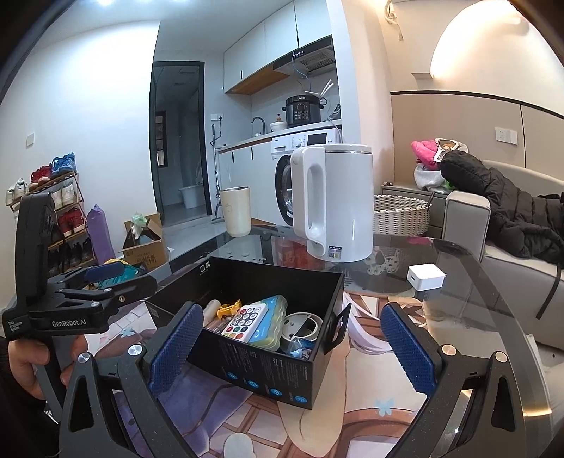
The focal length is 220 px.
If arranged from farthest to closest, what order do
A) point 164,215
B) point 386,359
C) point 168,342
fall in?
point 164,215
point 386,359
point 168,342

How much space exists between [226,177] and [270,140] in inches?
37.34

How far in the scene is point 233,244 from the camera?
53.4 cm

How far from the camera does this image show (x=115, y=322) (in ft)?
0.76

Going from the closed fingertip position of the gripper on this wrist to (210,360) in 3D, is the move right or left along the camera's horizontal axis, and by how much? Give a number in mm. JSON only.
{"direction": "left", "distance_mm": 73}

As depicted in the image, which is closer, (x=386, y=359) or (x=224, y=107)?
(x=386, y=359)

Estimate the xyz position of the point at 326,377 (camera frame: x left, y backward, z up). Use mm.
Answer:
(-32, -176, -126)

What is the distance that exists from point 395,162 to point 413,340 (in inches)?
64.95

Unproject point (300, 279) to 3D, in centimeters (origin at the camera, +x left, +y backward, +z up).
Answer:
(-0.9, -23.4, -3.9)

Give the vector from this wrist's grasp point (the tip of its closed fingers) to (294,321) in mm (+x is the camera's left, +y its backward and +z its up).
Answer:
(-1, -100, -48)

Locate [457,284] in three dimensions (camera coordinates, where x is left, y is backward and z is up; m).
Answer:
(-0.286, -0.292, -0.070)

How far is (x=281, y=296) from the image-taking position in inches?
9.74

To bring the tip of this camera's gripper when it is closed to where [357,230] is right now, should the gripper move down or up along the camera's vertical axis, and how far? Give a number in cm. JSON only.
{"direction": "up", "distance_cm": 6.3}

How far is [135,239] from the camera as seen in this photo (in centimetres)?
123.0

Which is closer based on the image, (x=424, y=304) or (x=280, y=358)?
(x=280, y=358)

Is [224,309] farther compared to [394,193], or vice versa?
[394,193]

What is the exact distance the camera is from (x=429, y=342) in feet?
0.23

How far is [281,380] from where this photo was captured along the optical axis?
13.5cm

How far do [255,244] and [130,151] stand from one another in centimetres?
160.9

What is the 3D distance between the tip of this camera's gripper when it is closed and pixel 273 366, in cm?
4.9

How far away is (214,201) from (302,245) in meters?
2.29

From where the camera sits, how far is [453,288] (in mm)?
284

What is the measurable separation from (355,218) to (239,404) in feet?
1.13

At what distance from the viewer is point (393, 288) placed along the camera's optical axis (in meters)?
0.31

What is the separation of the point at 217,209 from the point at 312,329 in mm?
2520

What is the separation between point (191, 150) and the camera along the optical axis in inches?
142.38

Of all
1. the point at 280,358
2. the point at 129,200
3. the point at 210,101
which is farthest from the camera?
the point at 210,101
